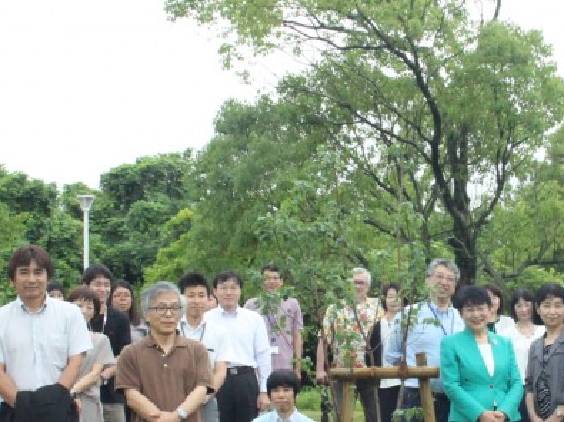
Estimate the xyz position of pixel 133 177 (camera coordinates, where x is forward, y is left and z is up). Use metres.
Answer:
(53.68, 6.97, 1.56)

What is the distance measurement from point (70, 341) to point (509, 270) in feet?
61.3

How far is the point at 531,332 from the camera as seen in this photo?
8964mm

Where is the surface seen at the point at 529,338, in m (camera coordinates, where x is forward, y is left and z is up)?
(8.89, -2.04, -1.06)

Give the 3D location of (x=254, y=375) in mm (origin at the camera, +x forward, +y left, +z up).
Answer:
(8312, 203, -1247)

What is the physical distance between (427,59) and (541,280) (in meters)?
5.59

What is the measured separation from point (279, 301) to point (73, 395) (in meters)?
1.51

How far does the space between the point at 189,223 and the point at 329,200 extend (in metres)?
38.4

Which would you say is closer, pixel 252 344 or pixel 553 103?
pixel 252 344

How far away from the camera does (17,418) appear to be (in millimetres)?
5669

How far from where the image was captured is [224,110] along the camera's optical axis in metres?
24.4

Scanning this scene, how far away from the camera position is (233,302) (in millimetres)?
8397

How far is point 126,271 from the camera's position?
50.2 metres

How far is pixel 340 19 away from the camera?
74.5 feet

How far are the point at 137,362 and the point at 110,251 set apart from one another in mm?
44538

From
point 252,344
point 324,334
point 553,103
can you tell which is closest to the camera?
point 324,334

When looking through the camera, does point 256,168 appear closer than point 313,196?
No

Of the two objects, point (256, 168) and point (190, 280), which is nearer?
point (190, 280)

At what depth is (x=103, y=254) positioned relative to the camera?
49.9 meters

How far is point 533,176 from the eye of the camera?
24.1 metres

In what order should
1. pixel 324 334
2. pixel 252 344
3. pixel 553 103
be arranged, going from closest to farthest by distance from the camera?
pixel 324 334
pixel 252 344
pixel 553 103

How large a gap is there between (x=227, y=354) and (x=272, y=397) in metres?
0.50

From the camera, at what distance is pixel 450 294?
24.0 feet
